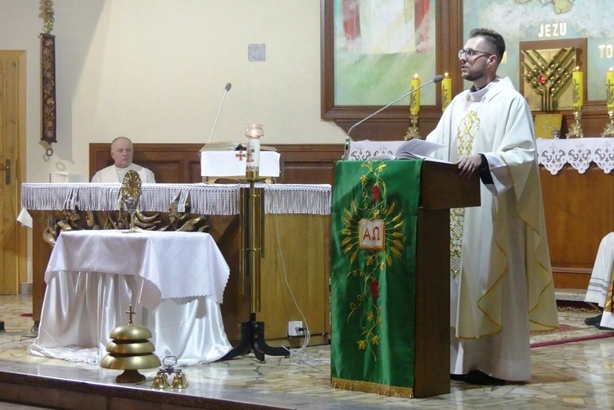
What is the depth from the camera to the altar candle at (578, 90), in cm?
1207.5
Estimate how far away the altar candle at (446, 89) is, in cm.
1257.0
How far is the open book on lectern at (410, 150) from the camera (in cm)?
639.7
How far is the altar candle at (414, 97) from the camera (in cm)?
1275.0
